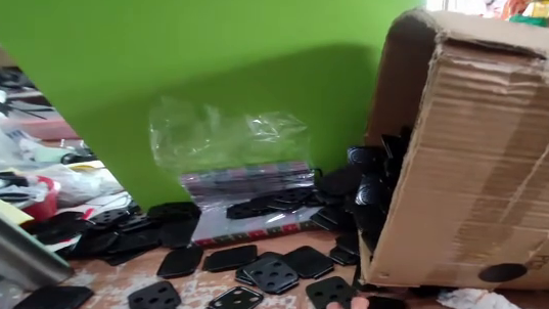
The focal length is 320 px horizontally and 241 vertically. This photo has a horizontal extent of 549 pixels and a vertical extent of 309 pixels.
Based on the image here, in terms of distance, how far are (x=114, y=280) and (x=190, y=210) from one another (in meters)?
0.207

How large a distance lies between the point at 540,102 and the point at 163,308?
0.538 meters

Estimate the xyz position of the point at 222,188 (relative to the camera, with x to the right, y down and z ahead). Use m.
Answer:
(-0.099, 0.090, 0.683)

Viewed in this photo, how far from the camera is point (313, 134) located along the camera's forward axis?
2.137 ft

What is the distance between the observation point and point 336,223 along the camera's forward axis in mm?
545

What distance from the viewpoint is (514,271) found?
27.8cm

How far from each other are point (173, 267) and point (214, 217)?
0.449 ft

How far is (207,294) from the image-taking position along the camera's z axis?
47.1 cm

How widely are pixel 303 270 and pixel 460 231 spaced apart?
11.40 inches

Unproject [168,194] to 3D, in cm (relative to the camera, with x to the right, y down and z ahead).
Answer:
(-20.0, 11.0, 70.8)

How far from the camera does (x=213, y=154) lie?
0.649 metres

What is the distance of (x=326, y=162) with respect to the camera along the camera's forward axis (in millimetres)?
673

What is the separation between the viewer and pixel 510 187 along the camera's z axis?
0.233 metres

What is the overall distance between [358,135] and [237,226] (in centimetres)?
32.6

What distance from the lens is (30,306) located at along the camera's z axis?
1.767ft

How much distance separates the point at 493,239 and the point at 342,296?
234 millimetres

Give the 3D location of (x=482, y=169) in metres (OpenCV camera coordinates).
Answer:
(0.164, 0.010, 0.232)

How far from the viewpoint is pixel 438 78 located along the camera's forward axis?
222mm
